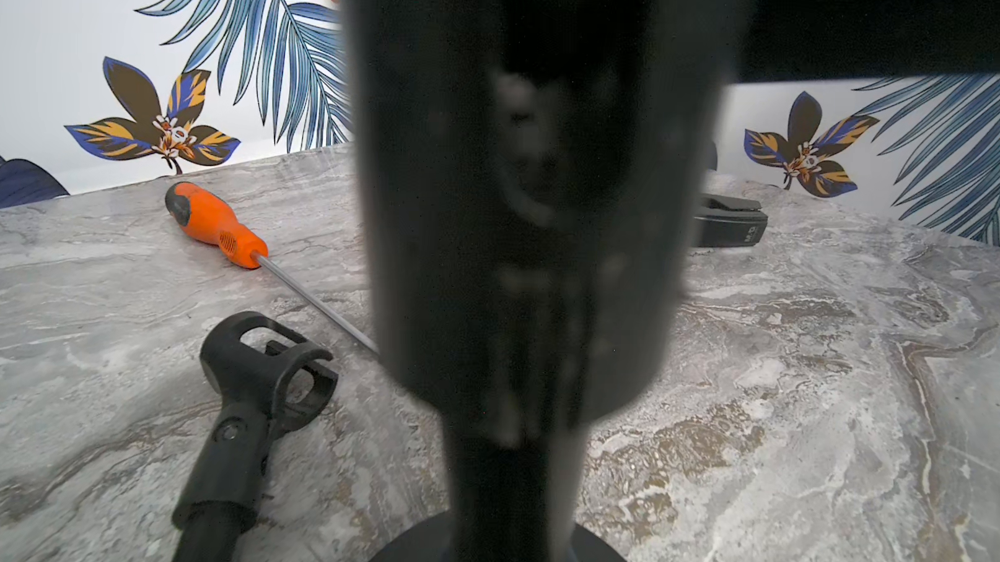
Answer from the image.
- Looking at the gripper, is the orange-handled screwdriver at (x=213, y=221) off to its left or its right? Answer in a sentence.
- I'm going with left.
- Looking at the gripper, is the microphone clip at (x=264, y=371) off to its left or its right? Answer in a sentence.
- I'm going with left.
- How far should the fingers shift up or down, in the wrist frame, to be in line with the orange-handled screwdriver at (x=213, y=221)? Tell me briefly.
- Approximately 0.018 meters up.
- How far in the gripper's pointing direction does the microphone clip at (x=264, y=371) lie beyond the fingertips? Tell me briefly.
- Looks like 0.079 meters.
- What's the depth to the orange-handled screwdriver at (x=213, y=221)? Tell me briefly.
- Roughly 0.284 meters.
